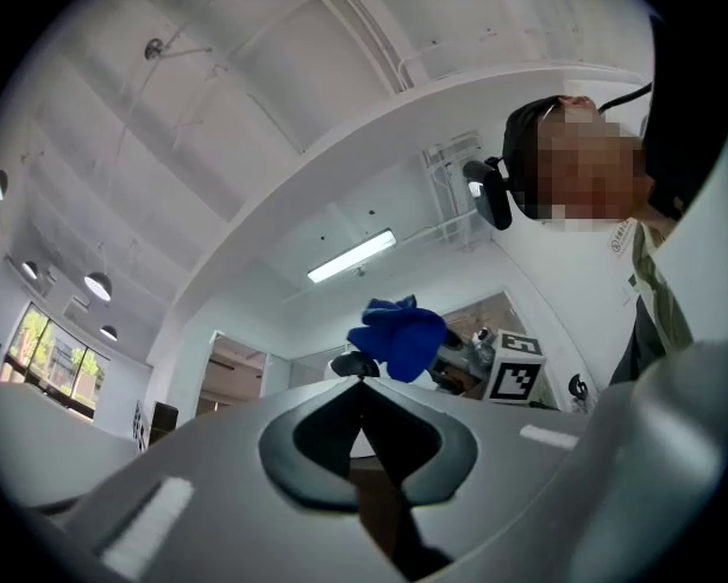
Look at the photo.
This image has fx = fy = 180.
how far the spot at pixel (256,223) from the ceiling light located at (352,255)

143.2 cm

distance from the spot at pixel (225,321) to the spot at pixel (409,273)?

309.2 cm

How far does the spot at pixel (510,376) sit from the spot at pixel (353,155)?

88.0 cm

